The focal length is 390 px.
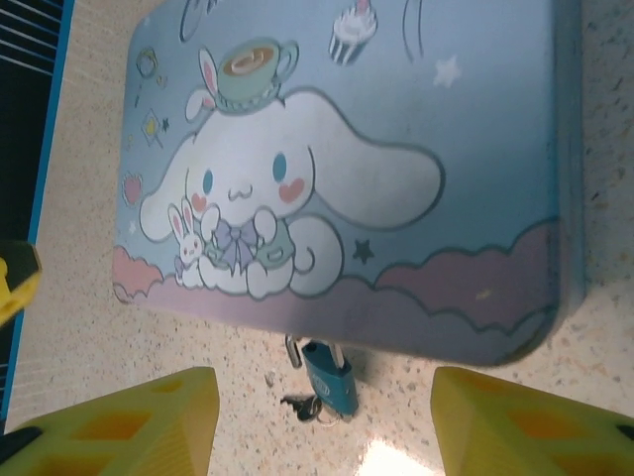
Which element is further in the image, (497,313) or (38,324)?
(38,324)

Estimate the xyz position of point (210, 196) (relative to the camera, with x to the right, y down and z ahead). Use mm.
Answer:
(-36, -15, 129)

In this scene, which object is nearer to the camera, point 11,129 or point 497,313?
point 497,313

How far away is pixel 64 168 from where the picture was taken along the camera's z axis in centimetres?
45.1

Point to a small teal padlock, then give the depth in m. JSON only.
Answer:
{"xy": [332, 378], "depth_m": 0.151}

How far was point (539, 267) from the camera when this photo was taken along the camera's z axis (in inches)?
2.72

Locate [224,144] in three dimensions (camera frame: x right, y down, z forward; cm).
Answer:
(-3.1, -3.2, 12.6)

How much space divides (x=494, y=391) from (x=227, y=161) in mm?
98

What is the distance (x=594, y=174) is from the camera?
0.124 meters

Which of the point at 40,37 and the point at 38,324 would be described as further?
the point at 40,37

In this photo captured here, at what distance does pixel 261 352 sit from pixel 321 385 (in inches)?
2.63

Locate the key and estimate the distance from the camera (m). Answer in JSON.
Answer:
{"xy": [301, 405], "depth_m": 0.186}

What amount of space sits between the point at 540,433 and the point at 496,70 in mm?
69

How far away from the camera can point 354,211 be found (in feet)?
0.308

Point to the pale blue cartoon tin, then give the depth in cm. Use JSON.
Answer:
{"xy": [396, 148], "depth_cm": 8.8}

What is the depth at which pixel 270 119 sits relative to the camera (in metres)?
0.113

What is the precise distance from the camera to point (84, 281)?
15.15 inches

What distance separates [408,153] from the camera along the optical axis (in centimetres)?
8.6

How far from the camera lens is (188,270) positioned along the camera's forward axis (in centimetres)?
13.4

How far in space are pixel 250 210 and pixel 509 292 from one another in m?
0.074
